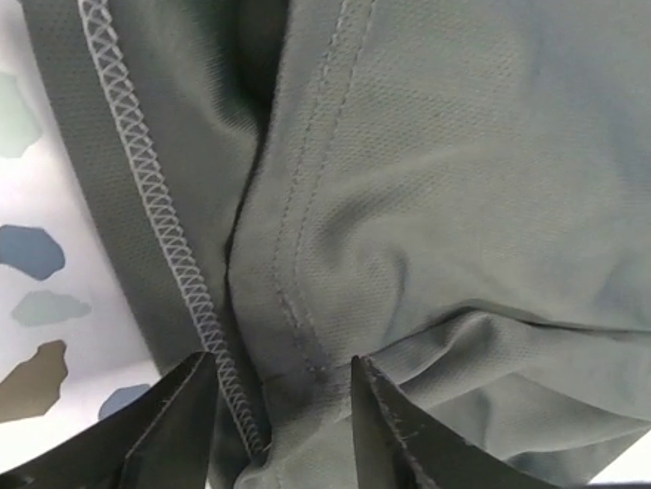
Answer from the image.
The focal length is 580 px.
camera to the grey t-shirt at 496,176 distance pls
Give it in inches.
5.9 in.
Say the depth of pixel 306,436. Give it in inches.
6.5 in.
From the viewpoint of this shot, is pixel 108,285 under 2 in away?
No.
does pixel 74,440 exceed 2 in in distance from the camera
Yes.
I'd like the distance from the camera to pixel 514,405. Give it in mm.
215 mm.
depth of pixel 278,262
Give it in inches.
5.6 in.
